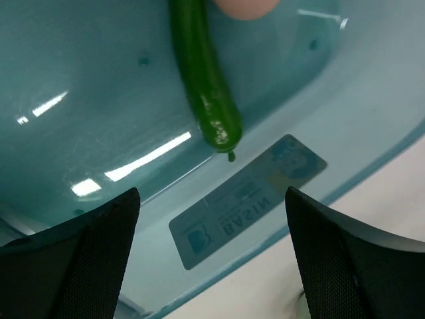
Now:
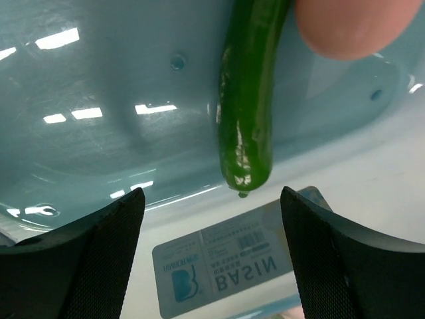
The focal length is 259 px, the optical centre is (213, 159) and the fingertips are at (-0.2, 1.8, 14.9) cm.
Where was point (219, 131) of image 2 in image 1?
[189, 102]
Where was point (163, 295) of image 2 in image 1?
[184, 253]
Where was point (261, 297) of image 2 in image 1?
[263, 228]
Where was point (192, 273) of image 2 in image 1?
[203, 230]
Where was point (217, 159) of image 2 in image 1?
[199, 130]
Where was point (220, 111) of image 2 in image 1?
[184, 85]
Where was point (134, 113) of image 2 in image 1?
[121, 111]
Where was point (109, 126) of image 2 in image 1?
[105, 127]
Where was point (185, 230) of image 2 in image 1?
[192, 201]
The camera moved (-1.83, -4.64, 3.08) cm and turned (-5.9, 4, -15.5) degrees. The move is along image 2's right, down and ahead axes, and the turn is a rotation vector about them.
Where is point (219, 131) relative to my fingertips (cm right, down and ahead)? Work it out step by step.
In image 1: (189, 102)
Lens distortion: small
Corrected for the turn = (189, 102) rotated by (5.9, -4, 15.5) degrees = (190, 66)
Disparity in y = 66 - 131 = -65 px
Pixels from centre = 66 - 159 = -93 px
Depth = (focal length * move down - pixels from centre * move ahead) / disparity = (259 * (-4.64) - (-93) * 3.08) / (-65) = (-1201.76 - (-286.44)) / (-65) = -915.32 / (-65) = 14.1 cm
Right of the camera = (x - centre x) * depth / focal length = (219 - 213) * 14.1 / 259 = 0.3 cm
Down from the camera = (y - centre y) * depth / focal length = (131 - 159) * 14.1 / 259 = -1.5 cm
Offset = (right, down, depth) - fingertips = (0.3, -1.5, 14.1) - (-0.2, 1.8, 14.9) = (0.5, -3.3, -0.8) cm
If I closed now, would that point be between the fingertips? no
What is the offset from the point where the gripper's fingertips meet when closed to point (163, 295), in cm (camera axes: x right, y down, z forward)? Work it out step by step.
In image 1: (184, 253)
Lens distortion: small
Corrected for the turn = (184, 253) rotated by (5.9, -4, 15.5) degrees = (147, 212)
Disparity in y = 212 - 295 = -83 px
Pixels from centre = 212 - 159 = 53 px
Depth = (focal length * move down - pixels from centre * move ahead) / disparity = (259 * (-4.64) - 53 * 3.08) / (-83) = (-1201.76 - 163.24) / (-83) = -1365 / (-83) = 16.4 cm
Right of the camera ~ -3.2 cm
Down from the camera ~ 8.8 cm
Offset = (right, down, depth) - fingertips = (-3.2, 8.8, 16.4) - (-0.2, 1.8, 14.9) = (-3.0, 7.0, 1.5) cm
If I closed now, would that point be between the fingertips? no
